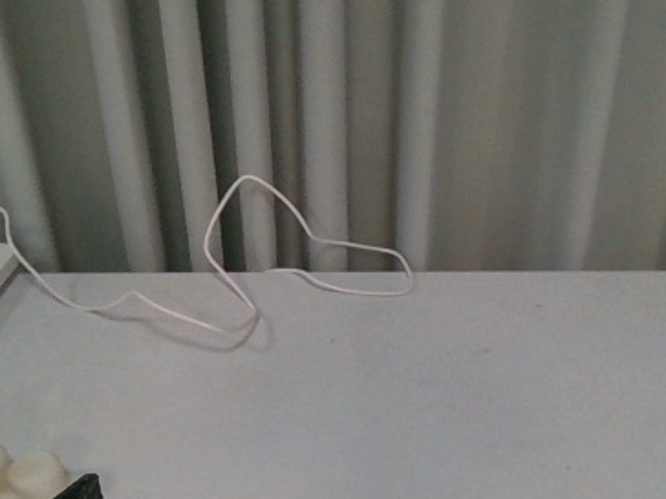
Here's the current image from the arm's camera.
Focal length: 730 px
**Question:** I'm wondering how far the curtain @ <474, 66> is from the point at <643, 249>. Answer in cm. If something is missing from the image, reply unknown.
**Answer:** 22.4 cm

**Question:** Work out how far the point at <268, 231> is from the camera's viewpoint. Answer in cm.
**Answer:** 61.6 cm

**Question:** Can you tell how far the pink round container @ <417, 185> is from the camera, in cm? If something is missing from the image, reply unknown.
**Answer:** unknown

